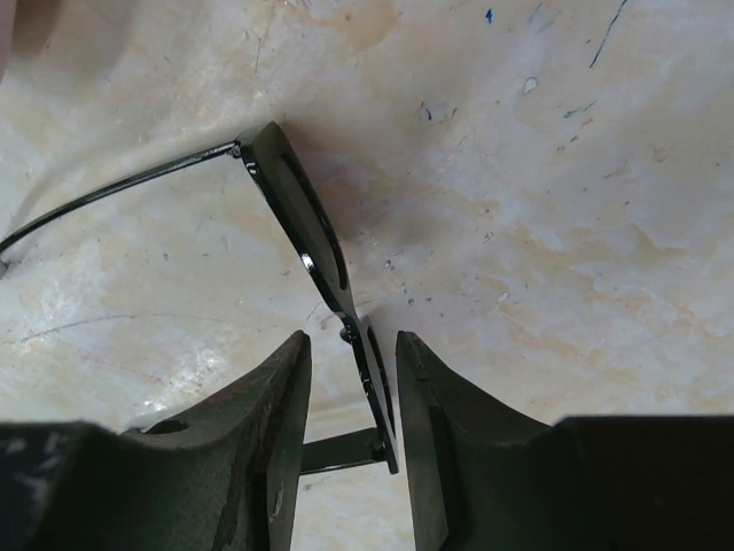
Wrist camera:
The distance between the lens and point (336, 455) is 20 centimeters.
